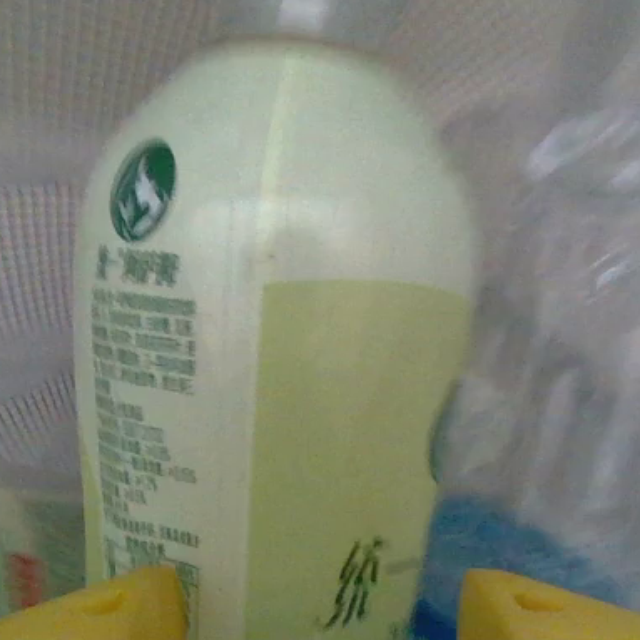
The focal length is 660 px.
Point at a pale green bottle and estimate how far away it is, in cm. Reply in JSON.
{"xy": [276, 378], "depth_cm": 8.5}
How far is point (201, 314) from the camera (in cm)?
8.5
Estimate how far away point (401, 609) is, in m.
0.105
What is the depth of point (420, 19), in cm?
13.1
